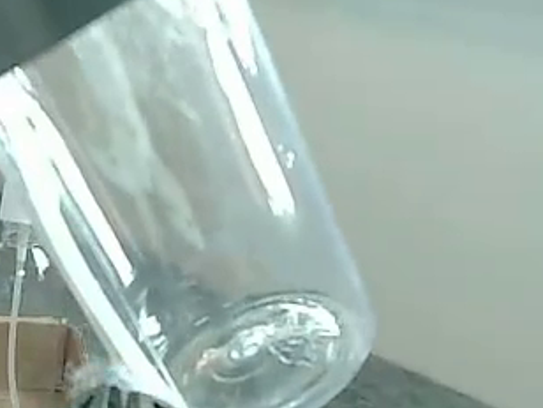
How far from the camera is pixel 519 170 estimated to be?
459 millimetres

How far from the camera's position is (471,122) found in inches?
18.47

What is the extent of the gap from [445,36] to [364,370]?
0.20 m

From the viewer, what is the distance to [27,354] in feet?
1.21

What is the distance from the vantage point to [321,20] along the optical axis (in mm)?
508

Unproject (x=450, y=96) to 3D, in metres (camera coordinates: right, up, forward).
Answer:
(0.101, 0.061, 0.473)

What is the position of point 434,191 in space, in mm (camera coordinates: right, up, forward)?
(96, 7, 487)

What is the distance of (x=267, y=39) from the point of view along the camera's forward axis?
53.1 centimetres

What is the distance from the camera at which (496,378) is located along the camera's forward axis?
1.586ft

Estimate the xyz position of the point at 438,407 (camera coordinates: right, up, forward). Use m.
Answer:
(0.097, -0.120, 0.476)

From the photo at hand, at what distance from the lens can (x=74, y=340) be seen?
15.50 inches

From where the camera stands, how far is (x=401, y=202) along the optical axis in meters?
0.50

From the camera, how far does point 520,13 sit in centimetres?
44.5
